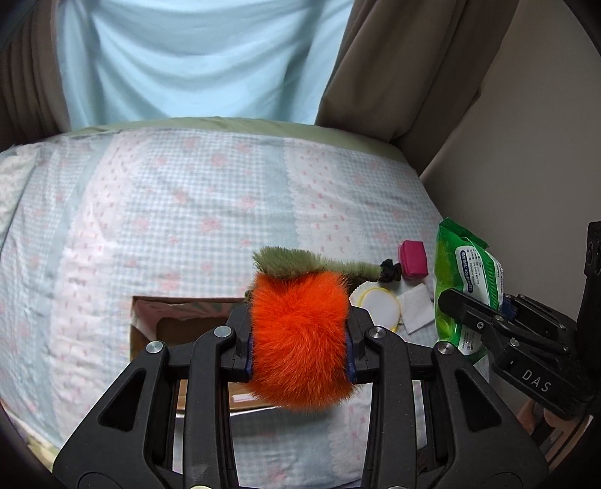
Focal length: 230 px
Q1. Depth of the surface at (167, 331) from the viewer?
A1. approx. 34.5 cm

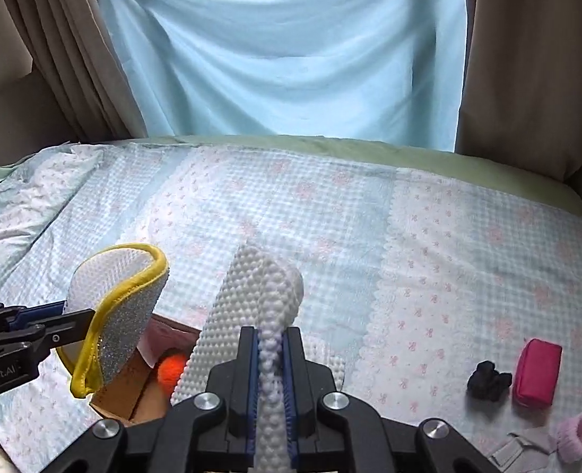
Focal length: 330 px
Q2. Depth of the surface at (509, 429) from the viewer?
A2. approx. 33.0 cm

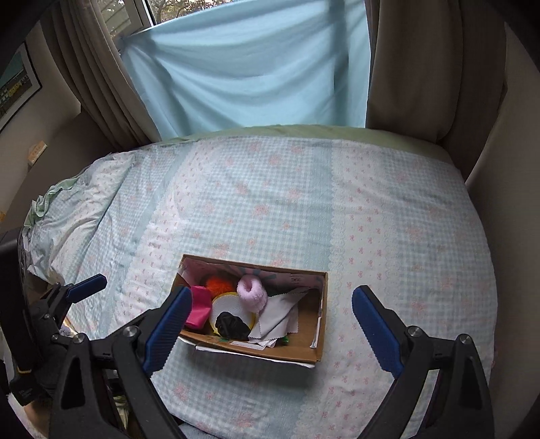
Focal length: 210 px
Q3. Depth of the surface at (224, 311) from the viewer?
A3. approx. 40.9 cm

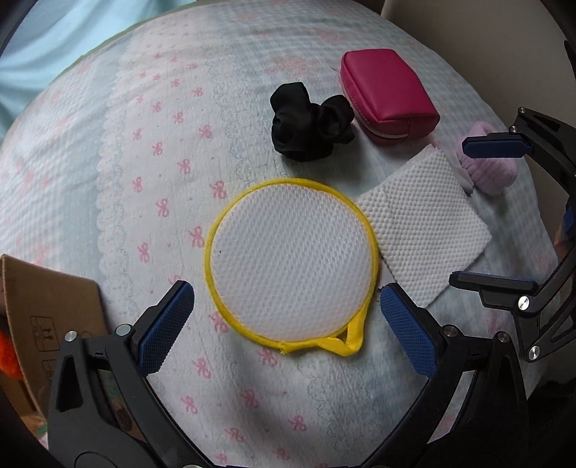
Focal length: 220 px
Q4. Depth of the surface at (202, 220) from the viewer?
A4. approx. 15.3 cm

